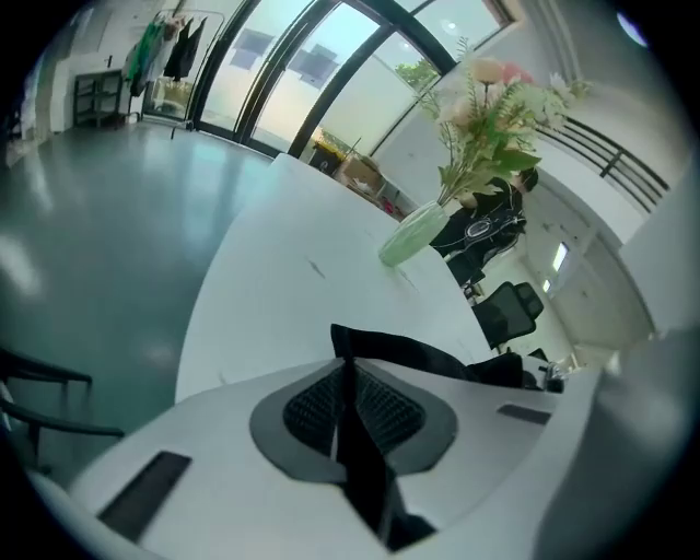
Input: What distance separates pixel (202, 310) from the camera?
Output: 9.0 centimetres
Input: For this image, is pixel (488, 324) less than 62 centimetres away from the camera? True or false?
Output: false
Input: depth of pixel (394, 196)
Output: 209.8 centimetres
